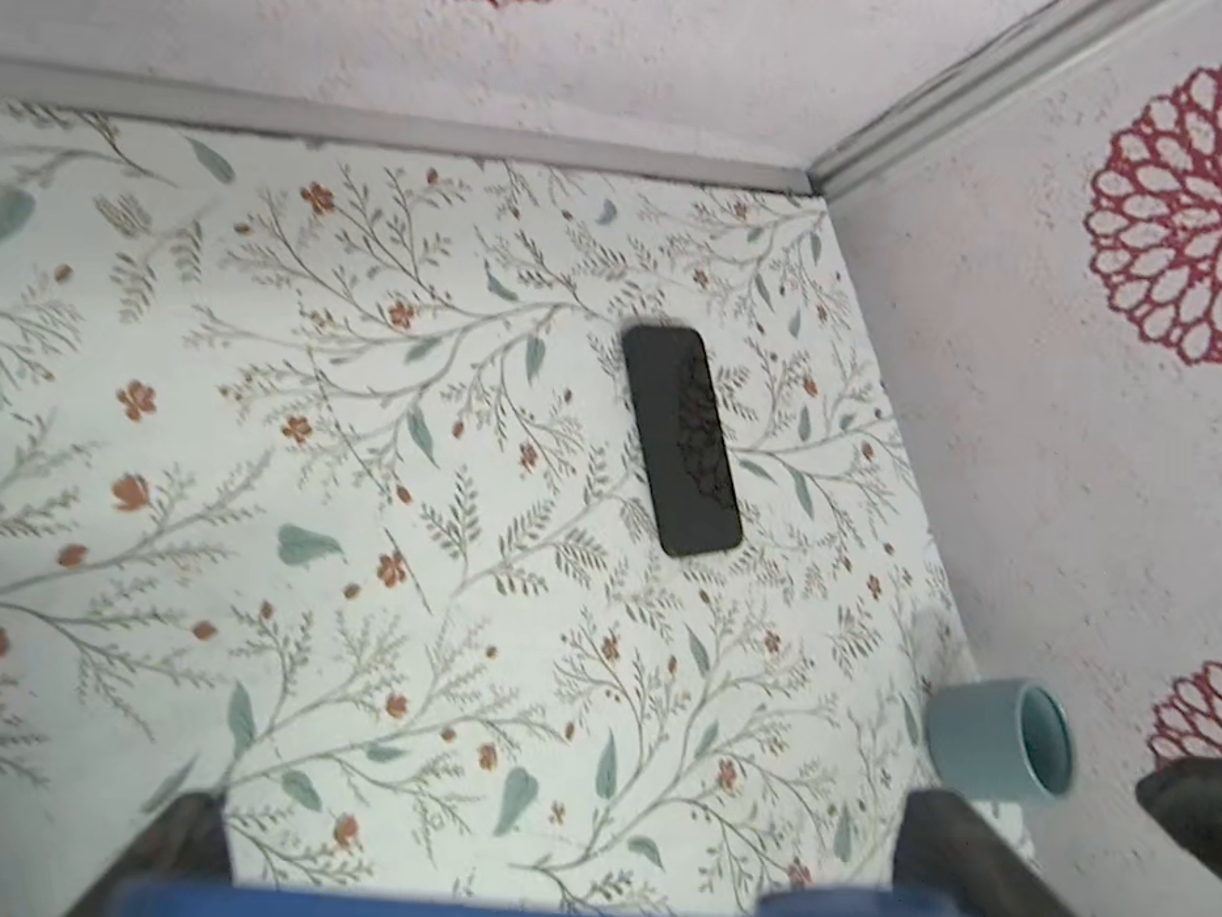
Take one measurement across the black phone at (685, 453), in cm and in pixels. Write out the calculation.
Actual size: about 14.2 cm
Edges: (660, 325), (704, 551)
Size in the image = sqrt((704 - 660)^2 + (551 - 325)^2) = 230 px
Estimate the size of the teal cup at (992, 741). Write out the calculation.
Actual size: about 9.5 cm
Edges: (927, 745), (1070, 738)
Size in the image = sqrt((1070 - 927)^2 + (745 - 738)^2) = 143 px
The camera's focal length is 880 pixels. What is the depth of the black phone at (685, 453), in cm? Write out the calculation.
Distance = focal length * actual size / size in the image = 880 * 14.2 / 230 = 54.3 cm
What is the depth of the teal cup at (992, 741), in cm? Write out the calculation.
Distance = focal length * actual size / size in the image = 880 * 9.5 / 143 = 58.5 cm
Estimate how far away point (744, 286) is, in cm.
66.9
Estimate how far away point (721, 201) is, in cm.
69.0
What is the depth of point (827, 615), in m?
0.599
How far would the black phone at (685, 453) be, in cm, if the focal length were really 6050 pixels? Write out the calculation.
Distance = focal length * actual size / size in the image = 6050 * 14.2 / 230 = 373.5 cm
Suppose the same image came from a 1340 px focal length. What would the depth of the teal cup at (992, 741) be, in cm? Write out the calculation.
Distance = focal length * actual size / size in the image = 1340 * 9.5 / 143 = 89.0 cm
